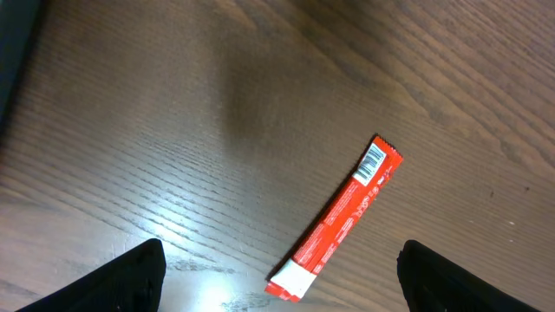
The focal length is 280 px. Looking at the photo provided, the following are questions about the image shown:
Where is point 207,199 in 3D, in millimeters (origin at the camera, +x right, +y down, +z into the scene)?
(-56, 34, 221)

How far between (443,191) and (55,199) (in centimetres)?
31.6

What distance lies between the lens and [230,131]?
0.22 meters

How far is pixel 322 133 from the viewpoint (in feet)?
0.75

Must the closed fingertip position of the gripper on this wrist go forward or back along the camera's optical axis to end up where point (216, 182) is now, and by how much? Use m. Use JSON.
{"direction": "forward", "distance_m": 0.125}

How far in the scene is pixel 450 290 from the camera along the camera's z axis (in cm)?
6.8

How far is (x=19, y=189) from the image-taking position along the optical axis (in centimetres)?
20.0

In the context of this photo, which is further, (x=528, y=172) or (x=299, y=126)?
(x=528, y=172)

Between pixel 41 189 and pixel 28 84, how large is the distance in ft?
0.24

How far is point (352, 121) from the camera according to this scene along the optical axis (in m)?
0.23

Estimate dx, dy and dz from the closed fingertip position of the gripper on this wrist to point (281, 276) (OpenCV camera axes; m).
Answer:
(0.002, 0.064, 0.134)

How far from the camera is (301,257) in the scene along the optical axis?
0.746ft

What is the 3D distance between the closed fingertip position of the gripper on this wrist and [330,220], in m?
0.14

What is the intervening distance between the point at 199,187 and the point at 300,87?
111mm

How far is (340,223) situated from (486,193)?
146mm

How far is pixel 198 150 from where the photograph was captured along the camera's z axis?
0.707ft

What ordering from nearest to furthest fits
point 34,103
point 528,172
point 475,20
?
point 34,103 → point 475,20 → point 528,172

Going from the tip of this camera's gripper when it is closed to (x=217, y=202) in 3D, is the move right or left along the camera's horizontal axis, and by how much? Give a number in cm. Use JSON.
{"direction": "left", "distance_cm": 4.8}

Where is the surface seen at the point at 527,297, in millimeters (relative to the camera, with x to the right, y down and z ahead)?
(249, 142, 280)

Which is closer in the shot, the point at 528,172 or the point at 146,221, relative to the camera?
the point at 146,221

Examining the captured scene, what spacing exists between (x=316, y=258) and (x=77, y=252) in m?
0.18

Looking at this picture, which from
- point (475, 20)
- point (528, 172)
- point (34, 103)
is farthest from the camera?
point (528, 172)

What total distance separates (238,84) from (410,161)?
0.523 feet

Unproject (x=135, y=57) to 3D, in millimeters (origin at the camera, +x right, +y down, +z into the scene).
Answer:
(-103, -71, 201)

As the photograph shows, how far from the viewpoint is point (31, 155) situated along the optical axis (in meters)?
0.20

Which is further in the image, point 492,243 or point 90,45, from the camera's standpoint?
point 492,243

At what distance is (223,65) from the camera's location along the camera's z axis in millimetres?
211
